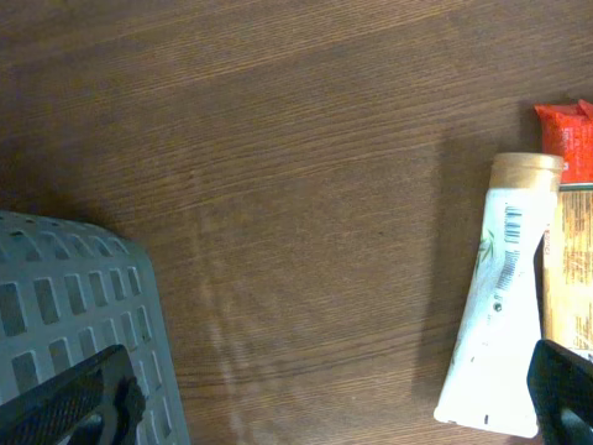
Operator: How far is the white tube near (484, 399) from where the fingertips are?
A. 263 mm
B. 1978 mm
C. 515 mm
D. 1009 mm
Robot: A. 263 mm
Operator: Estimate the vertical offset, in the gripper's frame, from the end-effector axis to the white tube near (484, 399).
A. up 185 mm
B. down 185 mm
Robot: B. down 185 mm
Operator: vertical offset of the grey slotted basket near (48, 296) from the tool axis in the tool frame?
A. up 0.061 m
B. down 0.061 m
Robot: B. down 0.061 m
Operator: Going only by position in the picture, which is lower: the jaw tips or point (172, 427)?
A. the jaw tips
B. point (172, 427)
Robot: B. point (172, 427)
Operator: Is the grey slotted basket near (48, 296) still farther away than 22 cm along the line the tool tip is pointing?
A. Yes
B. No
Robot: B. No
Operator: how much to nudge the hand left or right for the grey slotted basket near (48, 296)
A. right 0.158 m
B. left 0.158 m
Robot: B. left 0.158 m
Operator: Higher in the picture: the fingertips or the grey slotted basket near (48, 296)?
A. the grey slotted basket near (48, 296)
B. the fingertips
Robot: A. the grey slotted basket near (48, 296)
